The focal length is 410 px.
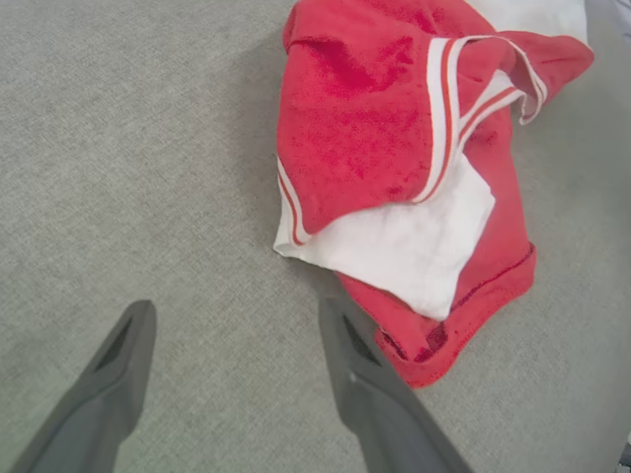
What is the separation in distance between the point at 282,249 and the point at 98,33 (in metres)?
0.178

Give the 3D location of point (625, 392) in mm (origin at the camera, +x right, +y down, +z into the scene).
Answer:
(186, 94, 272)

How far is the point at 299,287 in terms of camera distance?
20.3cm

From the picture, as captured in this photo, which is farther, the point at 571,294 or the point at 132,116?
the point at 571,294

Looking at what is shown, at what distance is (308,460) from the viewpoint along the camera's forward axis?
6.96 inches

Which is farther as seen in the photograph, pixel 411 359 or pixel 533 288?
pixel 533 288

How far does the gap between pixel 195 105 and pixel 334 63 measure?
0.262 feet

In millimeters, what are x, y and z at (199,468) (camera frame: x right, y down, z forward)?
(-47, 95, 159)

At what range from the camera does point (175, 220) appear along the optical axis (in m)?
0.195

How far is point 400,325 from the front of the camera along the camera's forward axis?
19.4 centimetres

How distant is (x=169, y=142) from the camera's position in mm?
212

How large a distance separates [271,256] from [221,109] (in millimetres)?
94

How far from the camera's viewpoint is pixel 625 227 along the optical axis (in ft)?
1.080

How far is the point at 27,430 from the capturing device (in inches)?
5.54

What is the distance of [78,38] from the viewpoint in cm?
22.7

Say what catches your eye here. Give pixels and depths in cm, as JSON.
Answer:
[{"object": "garment", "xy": [378, 120], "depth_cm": 20.1}]
